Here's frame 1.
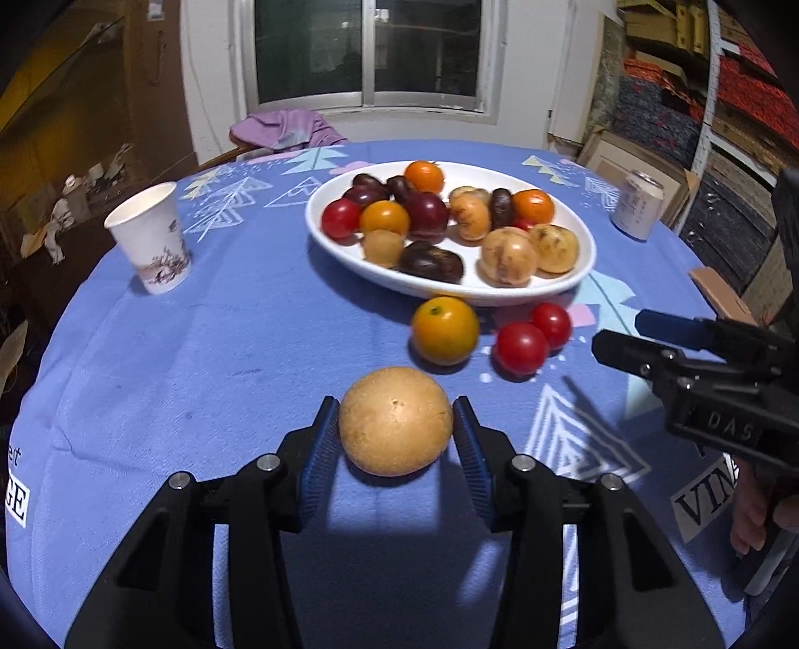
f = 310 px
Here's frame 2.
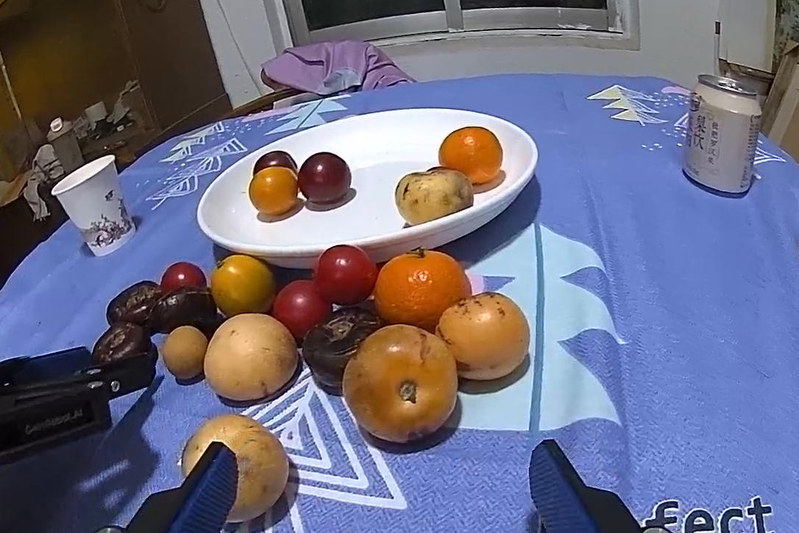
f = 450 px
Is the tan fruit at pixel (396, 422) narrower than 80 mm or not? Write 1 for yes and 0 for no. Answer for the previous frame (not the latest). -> 1
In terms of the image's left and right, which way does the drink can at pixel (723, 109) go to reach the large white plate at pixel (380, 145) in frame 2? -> left
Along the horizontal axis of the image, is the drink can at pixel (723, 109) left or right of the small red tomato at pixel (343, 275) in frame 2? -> right
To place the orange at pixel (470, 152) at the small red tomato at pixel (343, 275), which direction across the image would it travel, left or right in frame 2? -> left
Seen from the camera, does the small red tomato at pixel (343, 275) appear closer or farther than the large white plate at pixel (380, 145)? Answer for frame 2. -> closer
